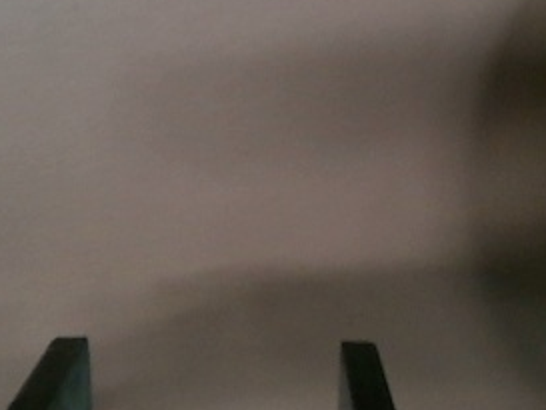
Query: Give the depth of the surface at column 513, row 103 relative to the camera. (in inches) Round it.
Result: Estimated at 8 inches.
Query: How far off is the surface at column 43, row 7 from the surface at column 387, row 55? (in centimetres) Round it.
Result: ~9 centimetres
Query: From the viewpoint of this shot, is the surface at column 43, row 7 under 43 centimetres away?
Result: yes
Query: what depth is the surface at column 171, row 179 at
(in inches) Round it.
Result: The surface at column 171, row 179 sits about 8 inches away.
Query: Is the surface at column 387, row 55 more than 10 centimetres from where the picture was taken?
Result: yes
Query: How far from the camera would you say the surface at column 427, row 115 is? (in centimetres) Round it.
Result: Approximately 20 centimetres.
